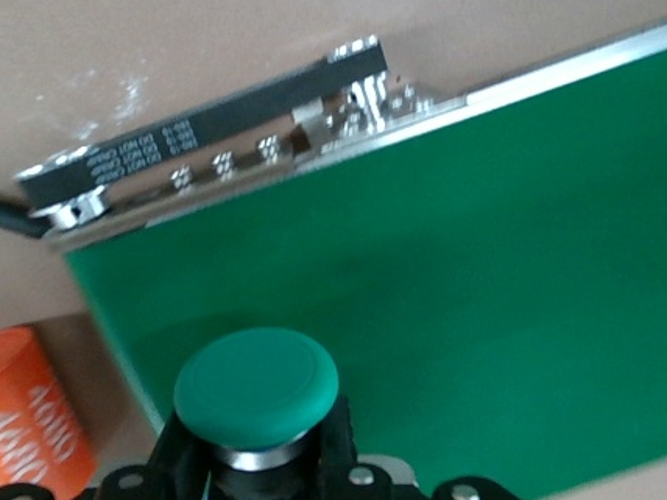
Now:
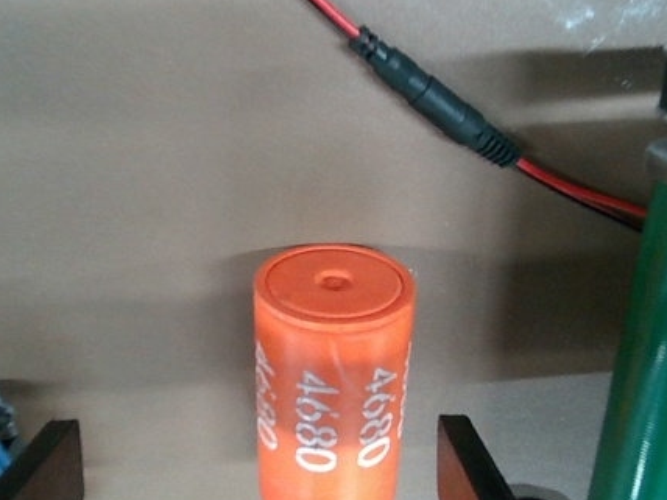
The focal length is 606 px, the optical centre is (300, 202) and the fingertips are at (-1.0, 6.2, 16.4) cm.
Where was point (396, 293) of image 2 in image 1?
[22, 345]
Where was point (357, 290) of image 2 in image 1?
out of view
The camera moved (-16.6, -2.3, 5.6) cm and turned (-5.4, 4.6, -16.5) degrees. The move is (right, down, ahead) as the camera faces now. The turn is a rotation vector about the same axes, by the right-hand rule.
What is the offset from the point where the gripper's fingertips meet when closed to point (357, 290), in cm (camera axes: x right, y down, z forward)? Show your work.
Match in image 1: out of view, so can't triangulate
Depth ≈ 16.9 cm
Right of the camera = (x − centre x) × depth ÷ focal length = (357 − 300) × 16.9 ÷ 606 = 1.6 cm
Down from the camera = (y − centre y) × depth ÷ focal length = (290 − 202) × 16.9 ÷ 606 = 2.5 cm
Offset = (right, down, depth) − fingertips = (1.6, 2.5, 16.9) − (-1.0, 6.2, 16.4) = (2.6, -3.7, 0.5) cm
Would the fingertips close on that exact spot? no
